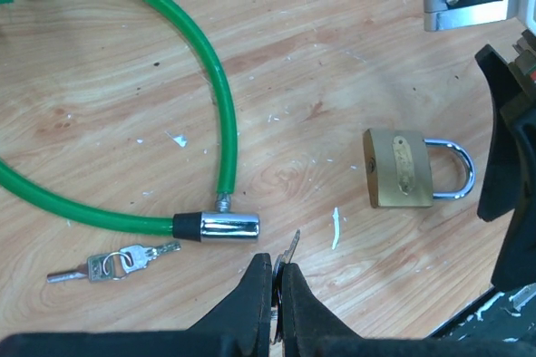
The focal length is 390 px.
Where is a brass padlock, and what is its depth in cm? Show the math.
Pixel: (399, 177)
Opposite edges: (419, 132), (419, 207)
Apparent size = 207 - 132 = 75 px
Actual size ≈ 6.5 cm
Depth = focal length × actual size / apparent size = 390 × 6.5 / 75 = 33.8 cm
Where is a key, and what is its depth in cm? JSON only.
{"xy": [90, 271], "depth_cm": 25.5}
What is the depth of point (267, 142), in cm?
31.0
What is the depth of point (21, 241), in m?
0.252
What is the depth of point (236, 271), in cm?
28.2
